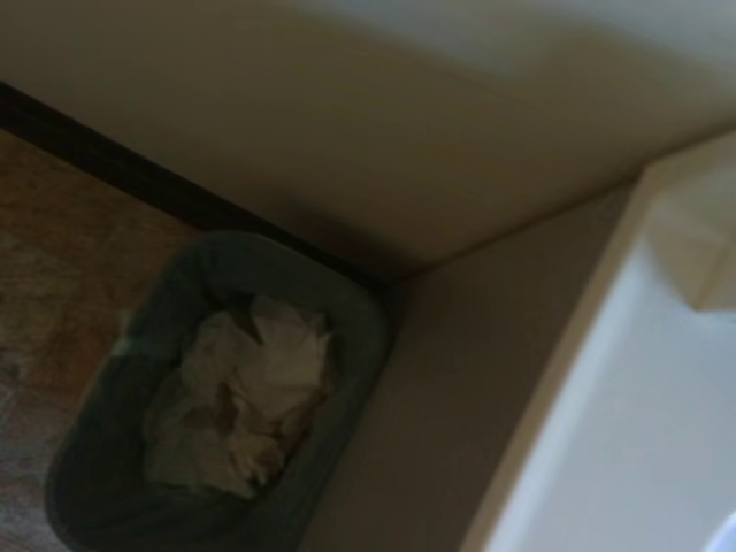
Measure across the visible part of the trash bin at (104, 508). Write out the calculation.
Real span ~ 26.7 cm
Edge pixels: (106, 363), (329, 471)
Span in the image = sqrt((329 - 106)**2 + (471 - 363)**2) = 248 px
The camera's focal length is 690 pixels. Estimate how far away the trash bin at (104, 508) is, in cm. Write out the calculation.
Depth = focal length * real span / span in the image = 690 * 26.7 / 248 = 74.3 cm
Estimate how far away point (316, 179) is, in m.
0.708
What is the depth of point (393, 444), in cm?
56.2
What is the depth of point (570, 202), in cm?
44.6
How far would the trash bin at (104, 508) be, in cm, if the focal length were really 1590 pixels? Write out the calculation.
Depth = focal length * real span / span in the image = 1590 * 26.7 / 248 = 171.2 cm
